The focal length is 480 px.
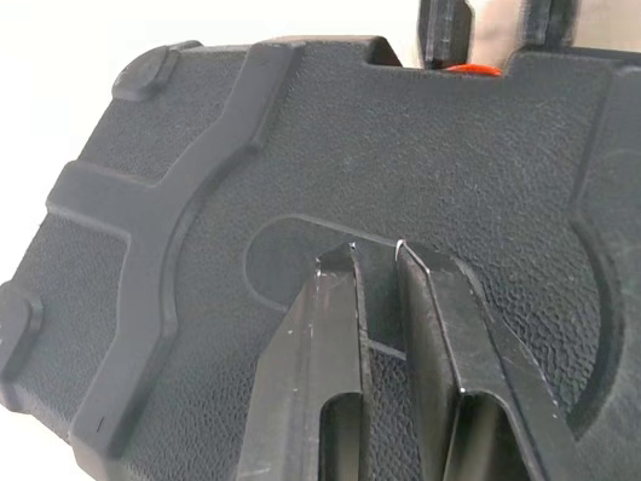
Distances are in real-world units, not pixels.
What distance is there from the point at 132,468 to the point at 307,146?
0.104 meters

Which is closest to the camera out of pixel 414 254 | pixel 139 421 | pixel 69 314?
pixel 414 254

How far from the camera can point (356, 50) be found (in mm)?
149

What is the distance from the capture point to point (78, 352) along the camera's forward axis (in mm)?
159

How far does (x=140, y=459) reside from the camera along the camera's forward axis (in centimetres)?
13.4

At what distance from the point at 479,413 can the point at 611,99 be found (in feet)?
0.299

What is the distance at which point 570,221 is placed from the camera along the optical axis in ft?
0.348

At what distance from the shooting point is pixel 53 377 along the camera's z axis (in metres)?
0.160

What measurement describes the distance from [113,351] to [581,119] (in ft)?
0.479

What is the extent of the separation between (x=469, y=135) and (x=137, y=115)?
12.8 cm

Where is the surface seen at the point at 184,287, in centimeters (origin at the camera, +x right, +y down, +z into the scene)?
(-4.1, 1.4, 14.5)

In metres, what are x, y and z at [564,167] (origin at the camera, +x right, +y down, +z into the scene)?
(0.058, -0.017, 0.111)

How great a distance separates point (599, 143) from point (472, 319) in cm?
6.9

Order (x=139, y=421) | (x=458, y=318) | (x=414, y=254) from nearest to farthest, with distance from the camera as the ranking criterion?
(x=458, y=318) < (x=414, y=254) < (x=139, y=421)

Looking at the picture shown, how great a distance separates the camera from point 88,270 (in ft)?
0.555

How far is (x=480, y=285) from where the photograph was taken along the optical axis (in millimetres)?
110

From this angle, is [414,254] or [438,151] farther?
[438,151]

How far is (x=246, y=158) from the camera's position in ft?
0.503

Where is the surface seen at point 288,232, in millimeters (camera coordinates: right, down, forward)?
(-9, -2, 136)

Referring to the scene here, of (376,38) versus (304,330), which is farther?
(376,38)

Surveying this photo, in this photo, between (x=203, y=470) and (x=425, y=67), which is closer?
(x=203, y=470)

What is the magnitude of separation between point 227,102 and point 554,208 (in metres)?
0.110

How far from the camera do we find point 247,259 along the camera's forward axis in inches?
5.47
